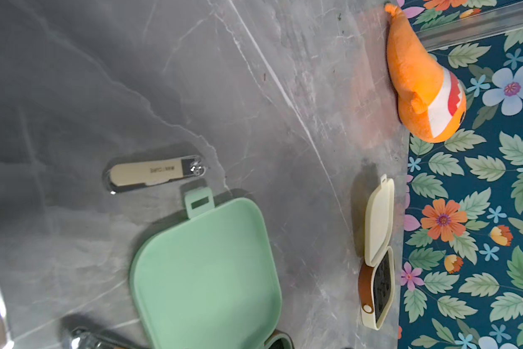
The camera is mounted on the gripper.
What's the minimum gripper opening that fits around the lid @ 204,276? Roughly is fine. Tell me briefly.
Around 112 mm across.

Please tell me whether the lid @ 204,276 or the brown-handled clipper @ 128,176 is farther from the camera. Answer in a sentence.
The lid, it's more distant.

